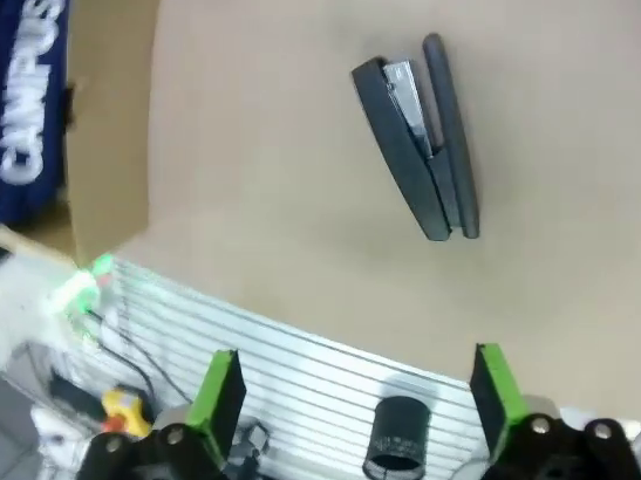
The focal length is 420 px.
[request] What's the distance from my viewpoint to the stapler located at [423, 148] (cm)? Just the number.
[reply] 23.3
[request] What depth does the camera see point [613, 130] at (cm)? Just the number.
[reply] 21.1
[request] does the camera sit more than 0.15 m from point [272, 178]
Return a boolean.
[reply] True
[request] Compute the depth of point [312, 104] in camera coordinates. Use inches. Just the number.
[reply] 10.3
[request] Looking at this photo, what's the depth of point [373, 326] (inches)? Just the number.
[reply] 12.6
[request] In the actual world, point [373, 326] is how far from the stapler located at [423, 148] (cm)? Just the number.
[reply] 15.0
